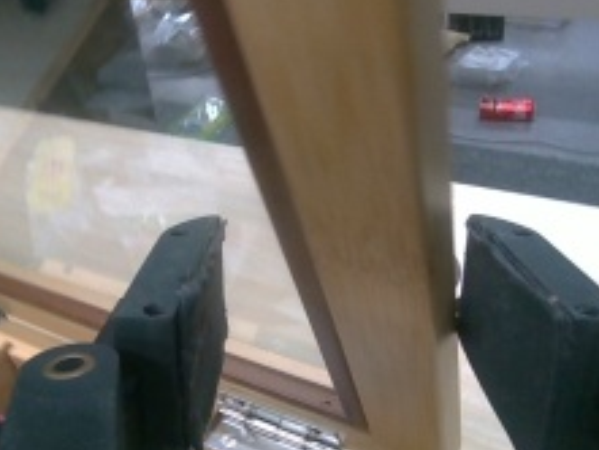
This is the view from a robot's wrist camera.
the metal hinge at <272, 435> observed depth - 16 centimeters.
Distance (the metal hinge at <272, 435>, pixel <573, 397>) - 11 centimeters.
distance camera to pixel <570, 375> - 7 centimeters.
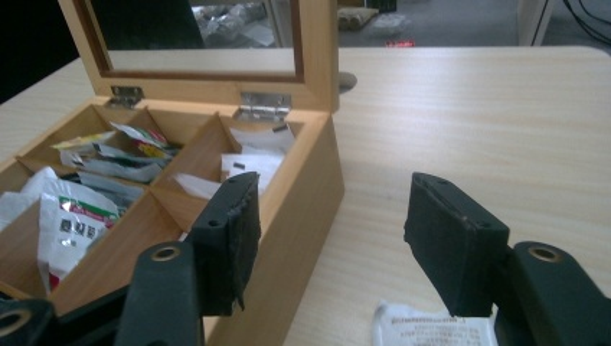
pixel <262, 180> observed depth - 20 centimeters.
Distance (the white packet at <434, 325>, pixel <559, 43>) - 175 centimeters.
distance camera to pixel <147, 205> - 17 centimeters.
